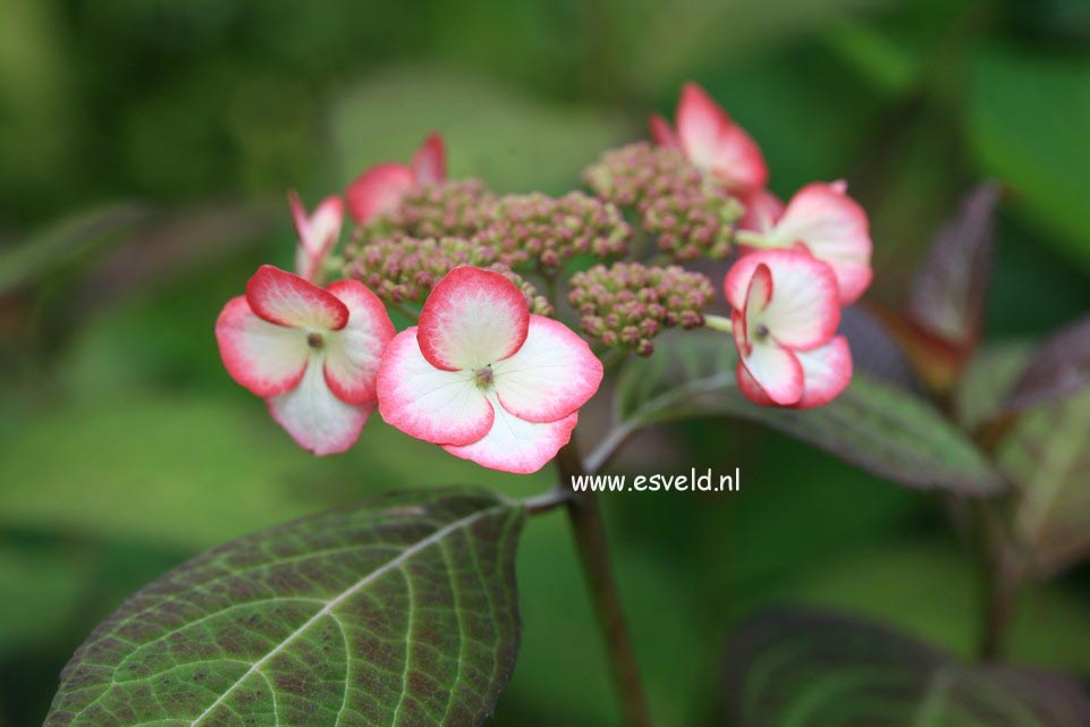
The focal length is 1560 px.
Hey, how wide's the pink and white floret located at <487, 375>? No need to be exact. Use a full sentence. Width-wise, the pink and white floret located at <487, 375> comes in at 3 centimetres.
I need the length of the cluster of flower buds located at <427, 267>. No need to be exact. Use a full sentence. The longest side of the cluster of flower buds located at <427, 267> is approximately 3 centimetres.
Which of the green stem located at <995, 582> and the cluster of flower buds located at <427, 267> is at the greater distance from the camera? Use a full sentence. Of the green stem located at <995, 582> and the cluster of flower buds located at <427, 267>, the more remote from the camera is the green stem.
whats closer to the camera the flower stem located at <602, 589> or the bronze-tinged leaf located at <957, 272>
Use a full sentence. For the flower stem located at <602, 589> versus the bronze-tinged leaf located at <957, 272>, closer to the camera is the flower stem.
